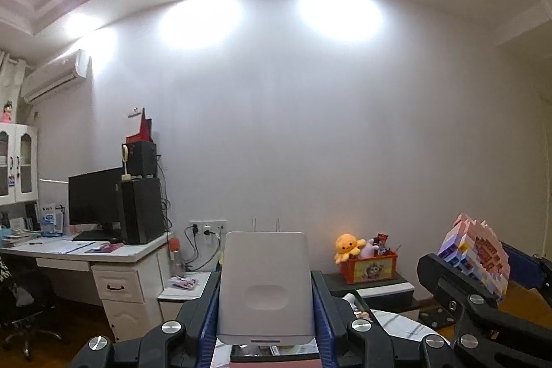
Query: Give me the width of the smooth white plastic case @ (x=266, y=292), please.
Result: About 3.7 cm, judging by the image.
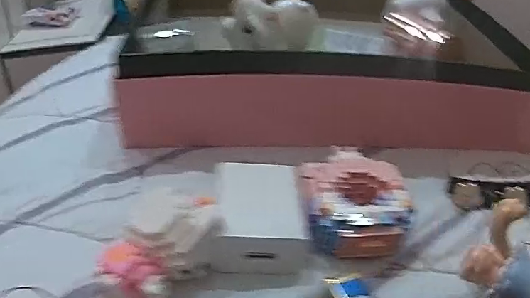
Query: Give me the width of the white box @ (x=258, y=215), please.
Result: About 3.5 cm, judging by the image.
